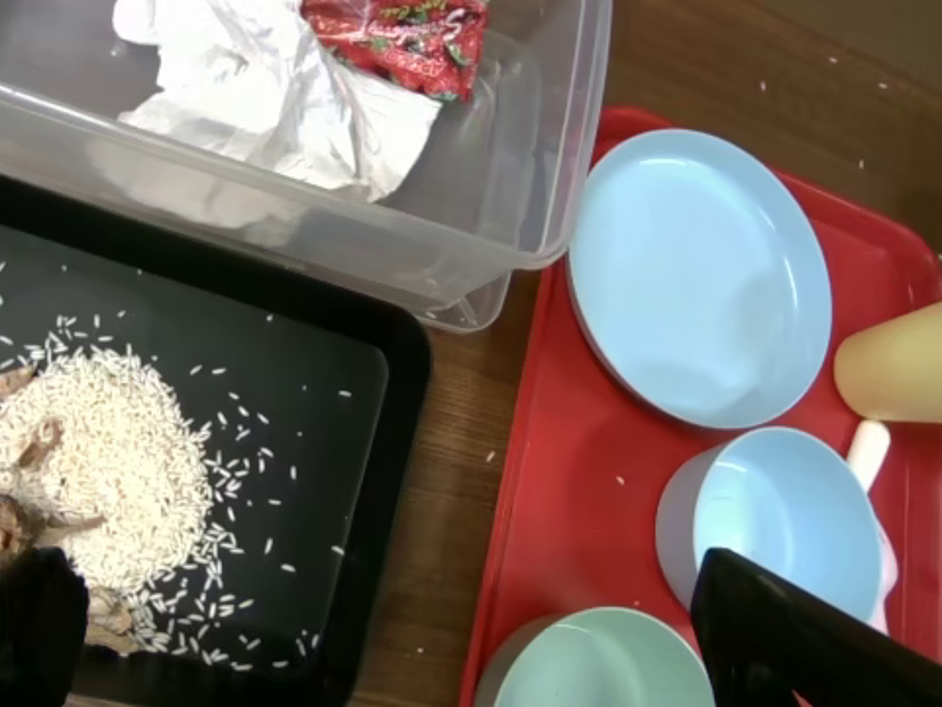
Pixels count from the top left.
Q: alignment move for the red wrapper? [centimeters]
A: 1.3 to the right, 7.3 up
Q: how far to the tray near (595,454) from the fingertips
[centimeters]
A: 28.5
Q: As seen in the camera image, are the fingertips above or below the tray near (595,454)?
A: below
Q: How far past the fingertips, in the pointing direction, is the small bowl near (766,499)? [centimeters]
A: 22.4
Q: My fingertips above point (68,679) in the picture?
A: yes
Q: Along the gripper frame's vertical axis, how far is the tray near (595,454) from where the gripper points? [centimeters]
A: 13.3 down
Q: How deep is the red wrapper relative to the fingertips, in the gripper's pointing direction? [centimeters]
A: 32.1
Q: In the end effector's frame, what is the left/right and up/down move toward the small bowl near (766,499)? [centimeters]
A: 22.0 to the right, 16.5 down
